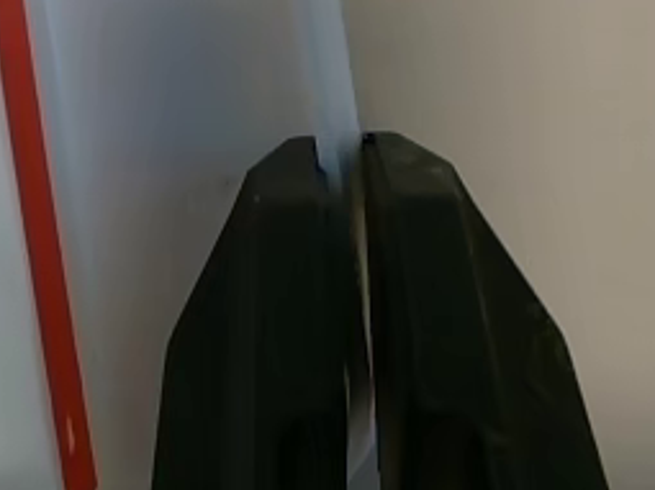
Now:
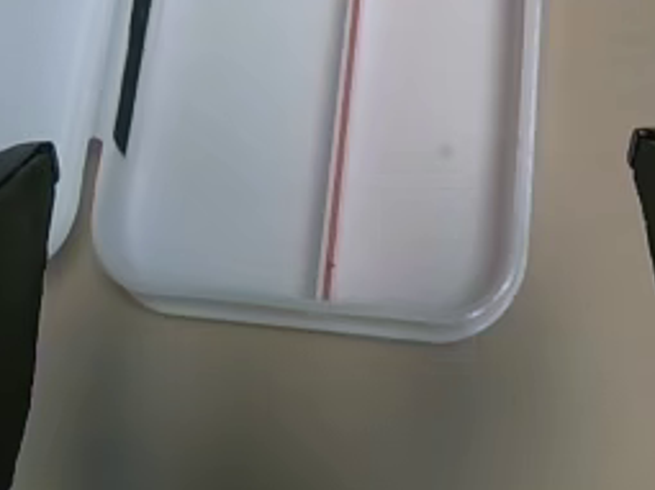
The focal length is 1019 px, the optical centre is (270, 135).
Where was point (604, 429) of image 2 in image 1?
out of view
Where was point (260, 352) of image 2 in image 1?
out of view
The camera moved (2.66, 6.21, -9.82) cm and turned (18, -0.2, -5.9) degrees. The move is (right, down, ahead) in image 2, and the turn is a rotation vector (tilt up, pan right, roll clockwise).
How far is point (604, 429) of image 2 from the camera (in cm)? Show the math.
Match in image 1: out of view, so can't triangulate
Depth by eye: about 18.8 cm
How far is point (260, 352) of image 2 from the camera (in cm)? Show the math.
Match in image 1: out of view, so can't triangulate
Depth by eye: about 20.0 cm
